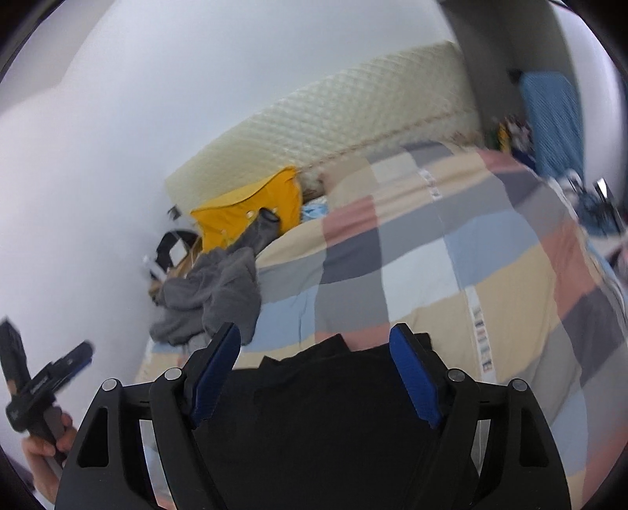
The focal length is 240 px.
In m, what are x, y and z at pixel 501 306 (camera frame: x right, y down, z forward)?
(0.387, 0.092, 0.373)

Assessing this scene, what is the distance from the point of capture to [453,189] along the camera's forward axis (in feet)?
2.085

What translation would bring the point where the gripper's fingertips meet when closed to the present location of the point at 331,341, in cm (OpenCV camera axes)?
(4.0, 12.5, 33.8)

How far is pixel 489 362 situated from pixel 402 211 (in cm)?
50.2

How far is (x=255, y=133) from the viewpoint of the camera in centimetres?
100.2

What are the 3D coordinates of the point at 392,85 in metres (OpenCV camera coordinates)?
(0.346, -0.752, 0.786)

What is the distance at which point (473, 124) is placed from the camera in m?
0.818

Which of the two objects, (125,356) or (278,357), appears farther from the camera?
(125,356)

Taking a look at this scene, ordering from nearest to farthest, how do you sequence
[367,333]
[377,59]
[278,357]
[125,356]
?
[367,333], [278,357], [377,59], [125,356]

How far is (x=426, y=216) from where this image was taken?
626 mm

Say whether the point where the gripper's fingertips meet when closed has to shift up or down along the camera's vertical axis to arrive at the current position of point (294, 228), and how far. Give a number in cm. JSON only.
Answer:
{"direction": "up", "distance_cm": 15.1}

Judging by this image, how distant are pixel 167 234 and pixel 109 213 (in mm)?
496

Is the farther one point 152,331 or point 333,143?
point 333,143

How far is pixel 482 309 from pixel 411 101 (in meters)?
0.904

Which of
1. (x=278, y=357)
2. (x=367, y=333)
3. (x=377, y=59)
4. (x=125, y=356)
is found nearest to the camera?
(x=367, y=333)

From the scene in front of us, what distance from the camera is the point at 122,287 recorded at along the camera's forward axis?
1.213 meters

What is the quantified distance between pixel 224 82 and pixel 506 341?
141.4cm

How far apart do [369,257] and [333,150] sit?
618mm

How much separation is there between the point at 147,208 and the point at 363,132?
1511 millimetres

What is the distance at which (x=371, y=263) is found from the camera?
2.113ft

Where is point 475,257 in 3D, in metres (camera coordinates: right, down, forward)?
(0.384, -0.008, 0.473)

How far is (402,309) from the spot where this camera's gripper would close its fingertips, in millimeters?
435

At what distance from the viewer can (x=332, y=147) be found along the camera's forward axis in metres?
1.012

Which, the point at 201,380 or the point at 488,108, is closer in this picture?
the point at 201,380

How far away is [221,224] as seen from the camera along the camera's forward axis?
1.163 meters

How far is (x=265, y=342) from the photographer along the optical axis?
631 millimetres

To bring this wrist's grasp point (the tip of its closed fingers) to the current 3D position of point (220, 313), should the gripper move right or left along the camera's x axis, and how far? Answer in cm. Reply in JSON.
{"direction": "left", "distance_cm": 27.5}
